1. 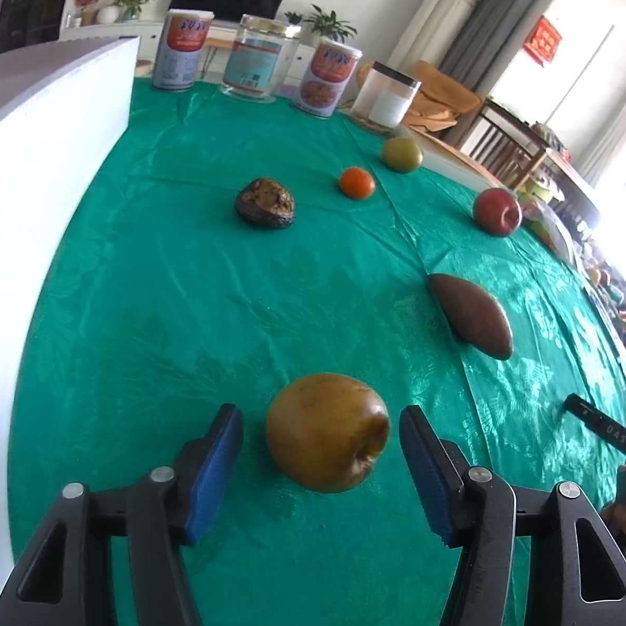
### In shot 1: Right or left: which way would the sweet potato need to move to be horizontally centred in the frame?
left

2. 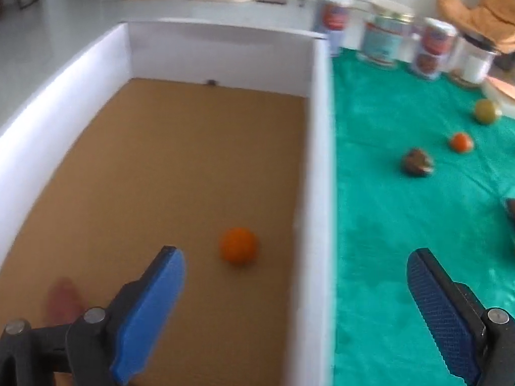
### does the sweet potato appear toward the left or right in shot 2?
left

